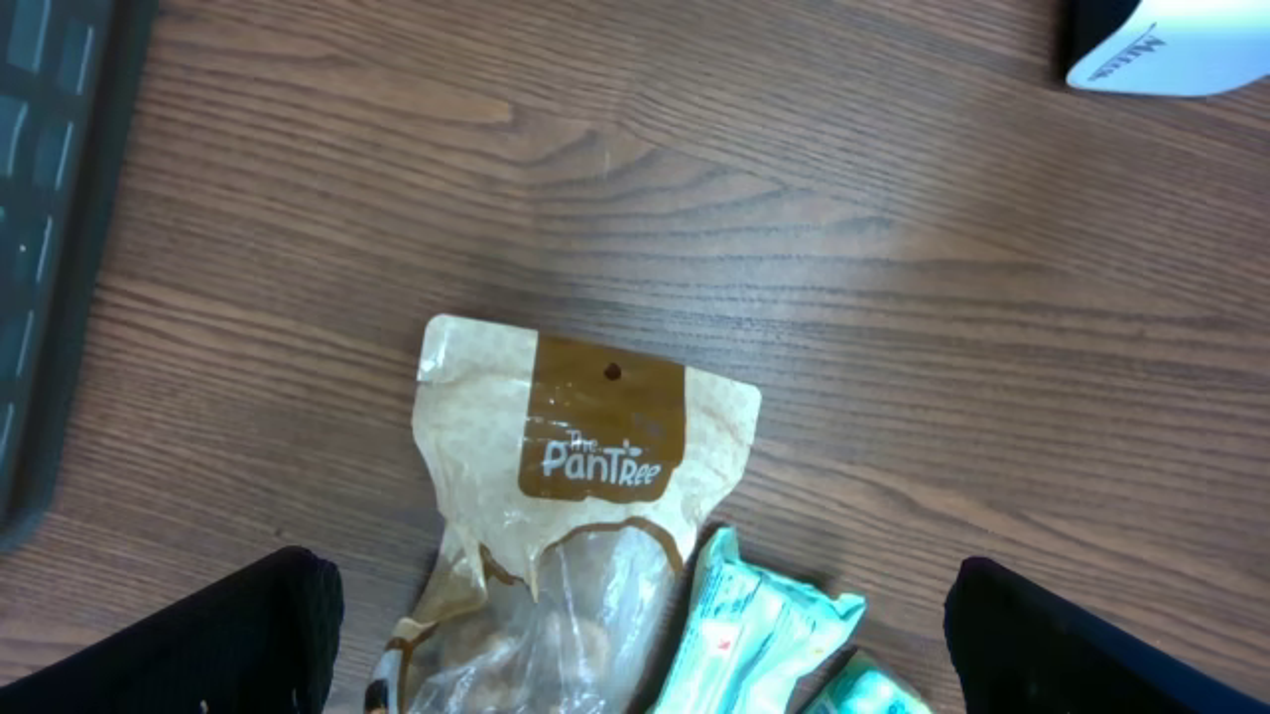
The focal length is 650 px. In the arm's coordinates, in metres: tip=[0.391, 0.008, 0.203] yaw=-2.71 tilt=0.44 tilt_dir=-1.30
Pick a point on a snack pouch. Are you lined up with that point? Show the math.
Snack pouch: pixel (584, 439)
Where the gripper would land: (604, 437)
Error right in the image ~ -0.008 m
Error up in the image ~ -0.001 m
Image right, in the arm's axes = (cos(yaw), sin(yaw)) = (cos(-2.71), sin(-2.71)) = (-0.908, -0.418)
Image up, in the arm's axes = (-sin(yaw), cos(yaw)) = (0.418, -0.908)
Move = error right * image right + error up * image up = -0.008 * (-0.908, -0.418) + (-0.001) * (0.418, -0.908) = (0.007, 0.004) m
Target = tip + move = (0.391, 0.008) + (0.007, 0.004) = (0.398, 0.012) m
Distance to move = sqrt(0.007**2 + 0.004**2) = 0.008 m
Lined up (within 0.02 m)? 0.008 < 0.02, so yes
